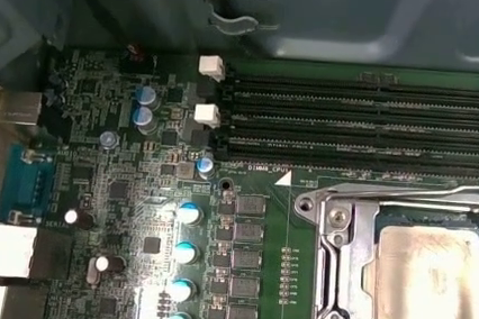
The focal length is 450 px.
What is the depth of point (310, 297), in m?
0.169
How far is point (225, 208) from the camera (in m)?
0.176
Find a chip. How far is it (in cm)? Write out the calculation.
Position in the image: (243, 288)
Endpoints: (229, 286), (259, 286)
Size in pixels = 259 − 229 = 30 px
Physical size ≈ 1.1 cm
Depth = focal length × physical size ÷ size in pixels = 450 × 1.1 ÷ 30 = 16.5 cm
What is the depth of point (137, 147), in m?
0.182
